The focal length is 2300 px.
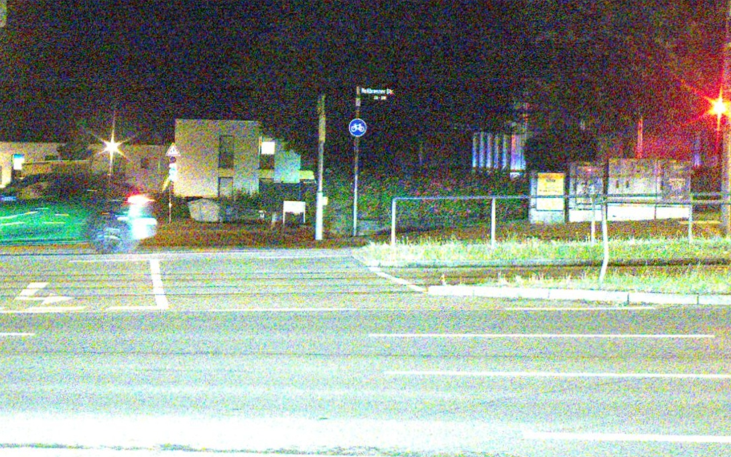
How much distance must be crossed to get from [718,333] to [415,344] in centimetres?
291

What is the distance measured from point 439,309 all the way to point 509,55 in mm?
31060

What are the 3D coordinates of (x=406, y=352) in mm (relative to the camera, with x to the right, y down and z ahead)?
(334, 1014, 18860)

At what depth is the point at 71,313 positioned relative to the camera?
23.4m

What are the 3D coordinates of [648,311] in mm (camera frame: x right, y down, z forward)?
(2835, 830, 23128)

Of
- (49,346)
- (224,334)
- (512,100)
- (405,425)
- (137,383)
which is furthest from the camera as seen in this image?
(512,100)

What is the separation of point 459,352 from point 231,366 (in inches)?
90.6

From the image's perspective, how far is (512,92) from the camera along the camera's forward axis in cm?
5873

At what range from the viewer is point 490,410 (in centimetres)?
1474

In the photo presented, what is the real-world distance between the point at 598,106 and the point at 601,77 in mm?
1390

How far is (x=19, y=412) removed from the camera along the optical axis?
14.3 m

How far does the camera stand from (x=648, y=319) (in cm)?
2223

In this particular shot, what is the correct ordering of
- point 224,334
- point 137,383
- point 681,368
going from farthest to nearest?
point 224,334 → point 681,368 → point 137,383

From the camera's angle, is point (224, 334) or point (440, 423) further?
point (224, 334)

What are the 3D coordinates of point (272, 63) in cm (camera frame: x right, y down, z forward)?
(-308, -541, 7593)

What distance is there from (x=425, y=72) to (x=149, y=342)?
38694mm

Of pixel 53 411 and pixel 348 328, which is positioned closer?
pixel 53 411

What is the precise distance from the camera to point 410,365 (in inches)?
704

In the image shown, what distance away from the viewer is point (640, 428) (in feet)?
46.7

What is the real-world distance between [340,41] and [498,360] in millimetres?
41198

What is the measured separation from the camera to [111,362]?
17.9 m

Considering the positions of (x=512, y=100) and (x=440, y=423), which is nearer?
(x=440, y=423)

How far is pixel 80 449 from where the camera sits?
41.5 feet
